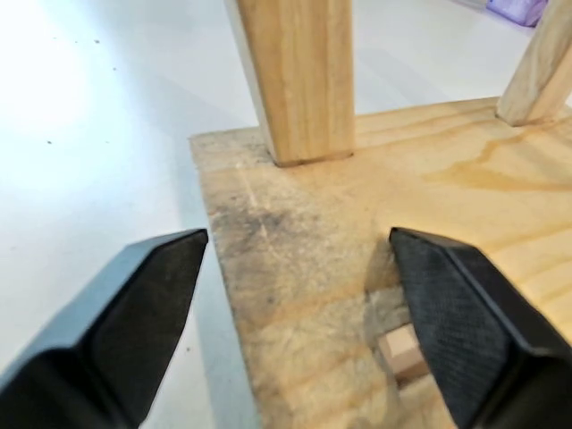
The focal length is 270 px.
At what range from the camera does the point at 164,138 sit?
157 millimetres

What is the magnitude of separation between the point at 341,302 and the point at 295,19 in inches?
3.74

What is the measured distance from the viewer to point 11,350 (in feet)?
0.282

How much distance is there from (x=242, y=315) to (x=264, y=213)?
0.039 meters

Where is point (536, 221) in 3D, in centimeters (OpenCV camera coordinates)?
(10.6, -0.3, 11.7)

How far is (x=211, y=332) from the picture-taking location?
0.321 feet

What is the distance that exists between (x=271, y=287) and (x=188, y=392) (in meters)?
0.043

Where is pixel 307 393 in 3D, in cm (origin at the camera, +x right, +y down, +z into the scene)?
(0.5, 4.4, 7.2)

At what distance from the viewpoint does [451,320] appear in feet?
0.216

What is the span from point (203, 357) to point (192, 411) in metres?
0.015

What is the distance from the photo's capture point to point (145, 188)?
134 millimetres

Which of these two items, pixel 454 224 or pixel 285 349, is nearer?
pixel 285 349

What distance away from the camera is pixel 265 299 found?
0.278 feet

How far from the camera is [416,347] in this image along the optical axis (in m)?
0.081

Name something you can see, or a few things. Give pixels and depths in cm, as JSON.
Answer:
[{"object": "board", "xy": [357, 205], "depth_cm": 10.9}]

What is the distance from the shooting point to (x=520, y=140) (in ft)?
0.492

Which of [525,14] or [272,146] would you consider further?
[525,14]

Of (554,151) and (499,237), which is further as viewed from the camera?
(554,151)
